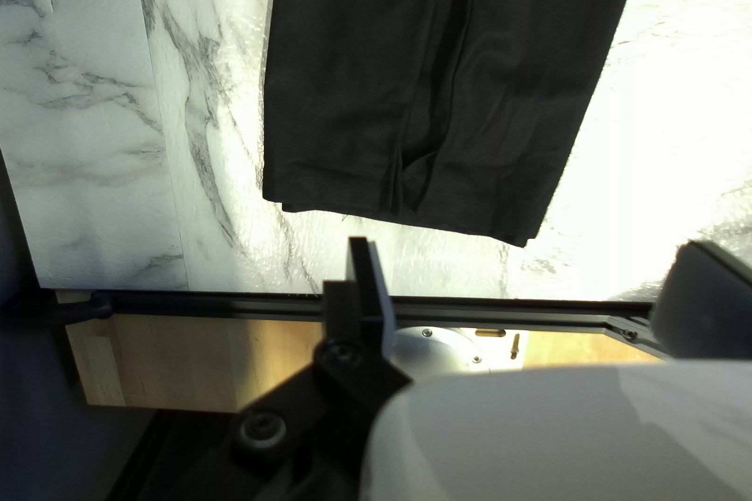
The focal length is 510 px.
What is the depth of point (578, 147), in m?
0.399
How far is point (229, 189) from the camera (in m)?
0.452
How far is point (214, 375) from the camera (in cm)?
55.8
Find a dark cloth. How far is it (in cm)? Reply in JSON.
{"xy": [428, 87], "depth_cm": 38.6}
